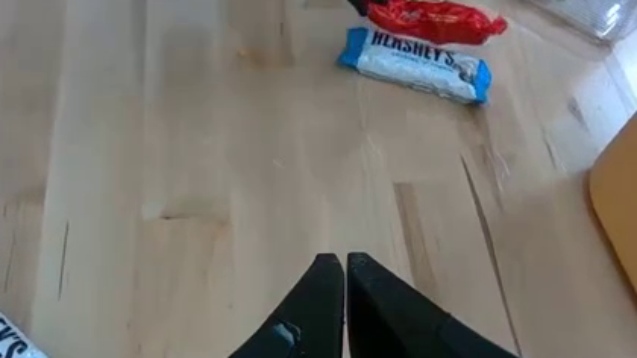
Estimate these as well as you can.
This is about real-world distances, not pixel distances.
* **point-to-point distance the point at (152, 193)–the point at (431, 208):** 14.5 centimeters
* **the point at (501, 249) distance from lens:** 26.0 centimeters
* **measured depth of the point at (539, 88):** 31.6 centimeters
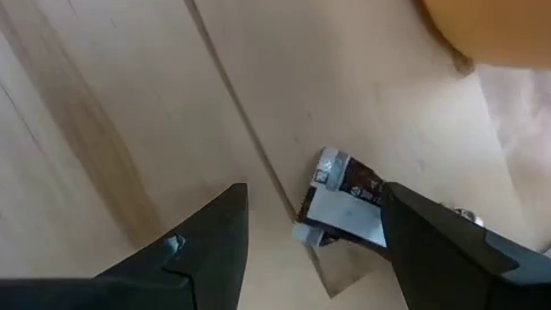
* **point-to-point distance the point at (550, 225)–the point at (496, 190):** 3.6 centimeters
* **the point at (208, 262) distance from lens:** 6.7 centimeters
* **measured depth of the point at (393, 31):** 12.5 centimeters
